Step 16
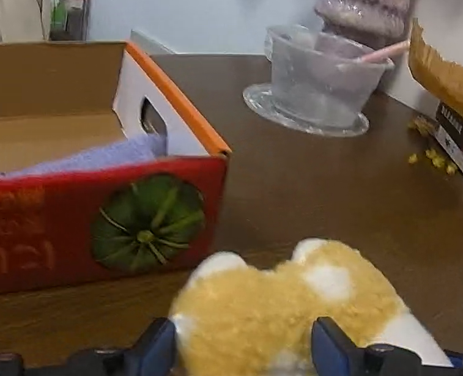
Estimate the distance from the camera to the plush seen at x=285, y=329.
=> 15.5 cm or so.
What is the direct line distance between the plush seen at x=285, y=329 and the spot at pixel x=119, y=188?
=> Looks like 9.8 cm.
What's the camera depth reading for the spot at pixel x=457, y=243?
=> I'd estimate 32.8 cm.
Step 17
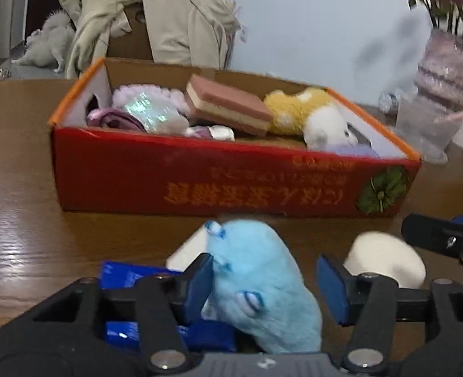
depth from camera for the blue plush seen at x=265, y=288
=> The depth is 14.8 cm.
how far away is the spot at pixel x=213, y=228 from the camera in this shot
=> 17.7 cm from the camera.
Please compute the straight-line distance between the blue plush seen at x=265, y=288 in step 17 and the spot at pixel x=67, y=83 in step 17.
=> Looks like 49.5 cm.
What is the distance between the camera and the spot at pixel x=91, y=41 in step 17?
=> Estimated at 88.6 cm.
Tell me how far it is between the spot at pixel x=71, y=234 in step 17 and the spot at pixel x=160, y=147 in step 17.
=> Somewhere around 9.4 cm.
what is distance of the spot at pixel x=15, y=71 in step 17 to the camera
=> Roughly 261.2 cm from the viewpoint.
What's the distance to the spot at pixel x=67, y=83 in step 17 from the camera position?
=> 49.1 cm or so.
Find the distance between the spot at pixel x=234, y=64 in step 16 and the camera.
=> That's 64.8 cm.
